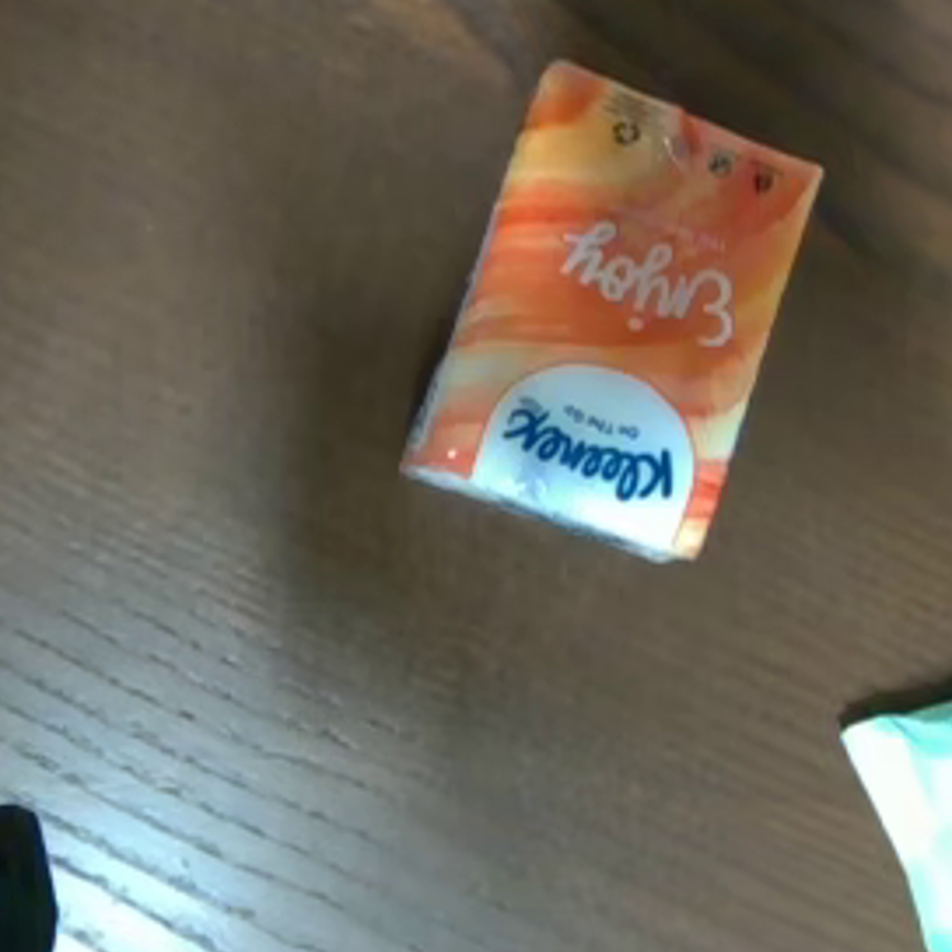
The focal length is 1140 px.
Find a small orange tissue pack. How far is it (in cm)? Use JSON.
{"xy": [614, 313], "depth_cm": 19.2}
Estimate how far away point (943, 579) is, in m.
0.227
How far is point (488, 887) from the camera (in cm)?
21.2
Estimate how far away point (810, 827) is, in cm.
22.1
